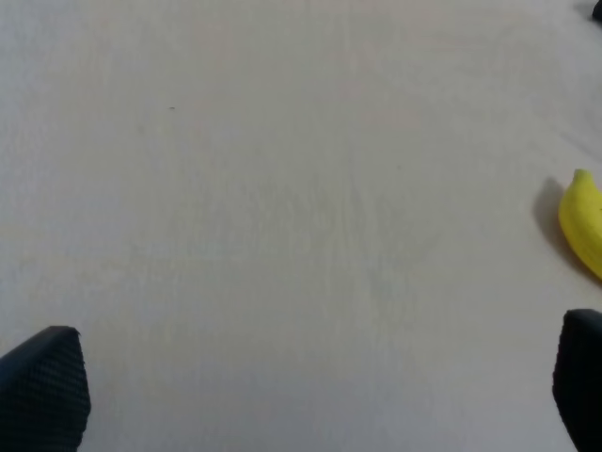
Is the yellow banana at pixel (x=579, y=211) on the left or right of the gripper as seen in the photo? right
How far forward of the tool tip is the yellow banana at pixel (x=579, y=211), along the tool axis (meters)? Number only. 0.255
